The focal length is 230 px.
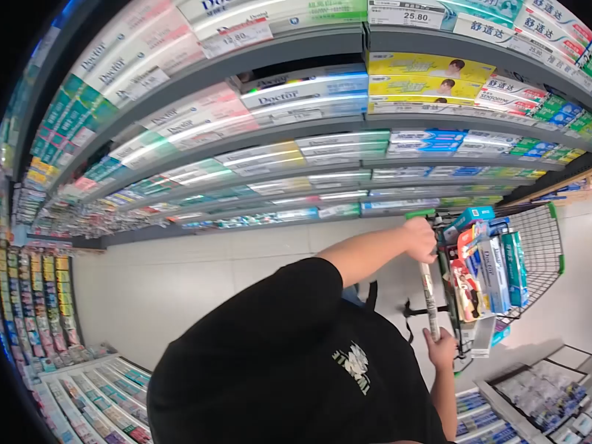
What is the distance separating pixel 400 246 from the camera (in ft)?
1.425

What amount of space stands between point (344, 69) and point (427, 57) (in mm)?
145

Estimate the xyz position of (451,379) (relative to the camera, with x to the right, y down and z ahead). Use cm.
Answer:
(36.8, 39.9, 36.0)

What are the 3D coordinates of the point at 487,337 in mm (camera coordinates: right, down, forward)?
(548, 347, 422)

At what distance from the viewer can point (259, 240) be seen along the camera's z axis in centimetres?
167.4

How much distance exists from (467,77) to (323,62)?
0.877ft

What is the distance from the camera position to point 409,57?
253mm

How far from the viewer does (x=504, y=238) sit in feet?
1.543

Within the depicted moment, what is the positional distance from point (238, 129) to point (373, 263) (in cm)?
39.9

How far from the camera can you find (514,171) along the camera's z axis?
0.636 m

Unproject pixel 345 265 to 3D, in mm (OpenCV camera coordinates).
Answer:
(72, 64, 326)

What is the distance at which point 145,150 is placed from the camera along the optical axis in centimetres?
50.2

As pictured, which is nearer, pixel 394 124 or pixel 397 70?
pixel 397 70

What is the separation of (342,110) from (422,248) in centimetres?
36.4

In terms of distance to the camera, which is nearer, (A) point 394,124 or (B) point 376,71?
(B) point 376,71

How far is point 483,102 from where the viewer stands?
31.0 cm

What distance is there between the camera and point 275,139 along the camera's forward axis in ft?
1.772

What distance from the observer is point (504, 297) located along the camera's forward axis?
41.8cm

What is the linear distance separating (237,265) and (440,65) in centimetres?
167.7

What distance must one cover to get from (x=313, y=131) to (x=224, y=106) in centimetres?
22.4
